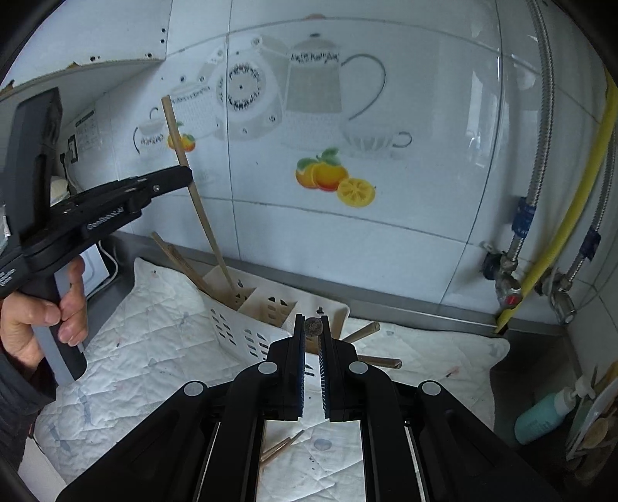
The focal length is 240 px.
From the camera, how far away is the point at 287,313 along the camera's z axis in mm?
318

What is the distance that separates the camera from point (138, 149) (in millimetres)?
321

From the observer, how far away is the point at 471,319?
29.4 cm

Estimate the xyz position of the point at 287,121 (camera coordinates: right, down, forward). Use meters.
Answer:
(-0.024, -0.165, 0.243)

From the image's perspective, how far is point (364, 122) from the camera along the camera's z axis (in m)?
0.221

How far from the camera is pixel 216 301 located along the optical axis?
275 mm

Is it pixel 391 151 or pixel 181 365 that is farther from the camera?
pixel 181 365

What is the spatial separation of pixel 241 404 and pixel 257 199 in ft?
0.954

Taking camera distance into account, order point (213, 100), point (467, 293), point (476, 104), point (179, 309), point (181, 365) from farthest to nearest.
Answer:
point (179, 309) → point (181, 365) → point (467, 293) → point (213, 100) → point (476, 104)

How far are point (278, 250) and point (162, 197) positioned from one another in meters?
0.247

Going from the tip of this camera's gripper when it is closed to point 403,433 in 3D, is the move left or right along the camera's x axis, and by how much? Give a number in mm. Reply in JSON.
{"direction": "right", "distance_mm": 24}

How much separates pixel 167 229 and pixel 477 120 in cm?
52.8

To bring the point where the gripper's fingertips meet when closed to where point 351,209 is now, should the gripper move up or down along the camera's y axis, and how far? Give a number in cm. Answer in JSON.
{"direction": "up", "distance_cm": 10.1}

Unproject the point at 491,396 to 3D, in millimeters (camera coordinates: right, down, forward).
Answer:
(321, 234, 274)

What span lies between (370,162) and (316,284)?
19.2 centimetres

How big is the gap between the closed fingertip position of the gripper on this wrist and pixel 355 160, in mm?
200

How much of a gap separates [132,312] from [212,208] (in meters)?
0.308

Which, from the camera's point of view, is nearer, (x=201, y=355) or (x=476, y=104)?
(x=476, y=104)

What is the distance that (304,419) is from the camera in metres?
0.282

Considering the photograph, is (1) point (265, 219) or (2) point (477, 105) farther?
(1) point (265, 219)

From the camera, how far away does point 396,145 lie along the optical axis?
0.223 m

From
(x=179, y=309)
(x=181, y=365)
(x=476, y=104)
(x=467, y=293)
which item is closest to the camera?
(x=476, y=104)

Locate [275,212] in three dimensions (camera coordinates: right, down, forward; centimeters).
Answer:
(-4.6, -6.9, 32.0)

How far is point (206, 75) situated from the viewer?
0.735ft

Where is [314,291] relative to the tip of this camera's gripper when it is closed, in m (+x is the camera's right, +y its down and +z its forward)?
(0.008, 0.006, 0.220)

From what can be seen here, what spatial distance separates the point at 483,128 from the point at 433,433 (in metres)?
0.279

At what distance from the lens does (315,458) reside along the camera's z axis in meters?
0.232
